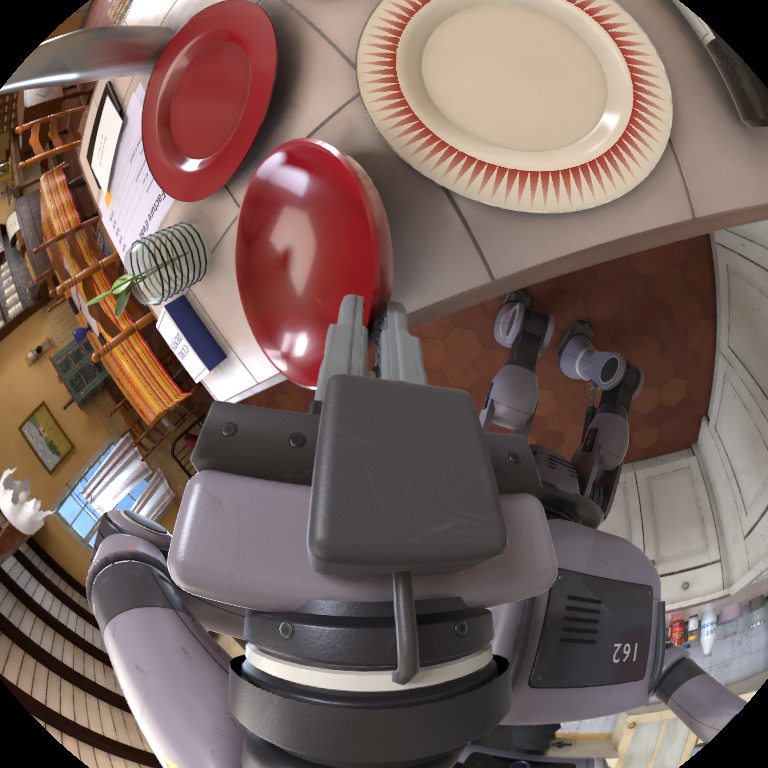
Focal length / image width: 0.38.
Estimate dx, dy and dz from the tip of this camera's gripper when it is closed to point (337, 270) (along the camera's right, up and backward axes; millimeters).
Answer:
(-28, 51, -52)

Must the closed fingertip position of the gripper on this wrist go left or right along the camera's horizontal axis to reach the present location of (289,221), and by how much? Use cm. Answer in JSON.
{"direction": "left", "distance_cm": 7.2}

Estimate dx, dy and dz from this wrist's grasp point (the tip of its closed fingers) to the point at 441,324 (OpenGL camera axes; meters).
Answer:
(0.256, 0.223, -1.072)

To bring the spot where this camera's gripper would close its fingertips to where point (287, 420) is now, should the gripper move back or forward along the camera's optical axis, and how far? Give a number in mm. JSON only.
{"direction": "back", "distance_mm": 83}

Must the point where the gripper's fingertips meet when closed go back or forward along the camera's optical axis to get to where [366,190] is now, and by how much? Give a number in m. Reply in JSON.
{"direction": "back", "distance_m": 0.039}

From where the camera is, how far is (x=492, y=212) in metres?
0.164

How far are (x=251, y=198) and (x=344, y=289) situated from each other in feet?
0.374

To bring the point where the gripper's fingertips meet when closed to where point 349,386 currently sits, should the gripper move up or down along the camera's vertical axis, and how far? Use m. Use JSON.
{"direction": "down", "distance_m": 0.035}

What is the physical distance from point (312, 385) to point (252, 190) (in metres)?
0.165

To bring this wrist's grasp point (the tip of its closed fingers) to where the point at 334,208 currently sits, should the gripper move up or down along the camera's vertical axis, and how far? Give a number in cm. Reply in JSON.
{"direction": "up", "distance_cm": 9.4}

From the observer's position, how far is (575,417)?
3.997ft

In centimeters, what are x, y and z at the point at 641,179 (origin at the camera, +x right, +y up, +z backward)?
(15.0, 11.9, -9.1)

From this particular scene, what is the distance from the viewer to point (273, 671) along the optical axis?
32 mm

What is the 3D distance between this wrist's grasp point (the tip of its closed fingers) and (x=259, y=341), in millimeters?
132

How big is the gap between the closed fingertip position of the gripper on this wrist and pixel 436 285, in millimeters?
87

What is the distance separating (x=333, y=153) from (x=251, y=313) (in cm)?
16.6

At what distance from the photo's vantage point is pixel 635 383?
573 millimetres

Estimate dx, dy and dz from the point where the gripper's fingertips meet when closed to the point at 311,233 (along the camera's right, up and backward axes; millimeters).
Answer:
(-51, 88, -56)

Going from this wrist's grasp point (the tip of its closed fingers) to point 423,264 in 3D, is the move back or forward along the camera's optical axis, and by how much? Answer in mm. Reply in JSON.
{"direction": "forward", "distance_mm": 53}

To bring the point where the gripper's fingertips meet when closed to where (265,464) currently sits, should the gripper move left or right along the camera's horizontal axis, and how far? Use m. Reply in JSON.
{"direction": "left", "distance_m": 0.020}
